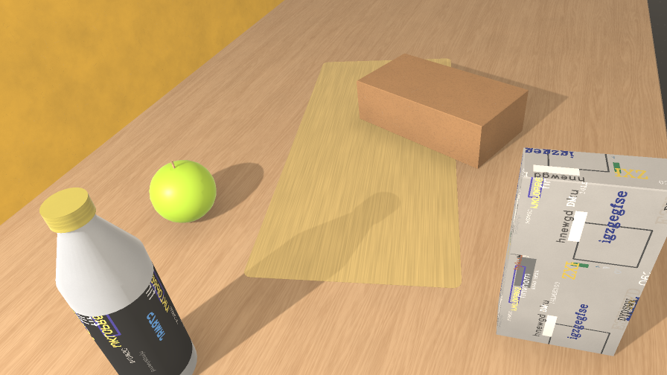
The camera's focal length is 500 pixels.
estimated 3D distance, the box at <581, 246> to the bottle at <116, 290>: 12.6 inches
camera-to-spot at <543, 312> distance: 15.6 inches
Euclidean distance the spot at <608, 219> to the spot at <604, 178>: 1.2 inches
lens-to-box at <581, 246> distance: 13.5 inches
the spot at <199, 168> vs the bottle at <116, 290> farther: the spot at <199, 168>
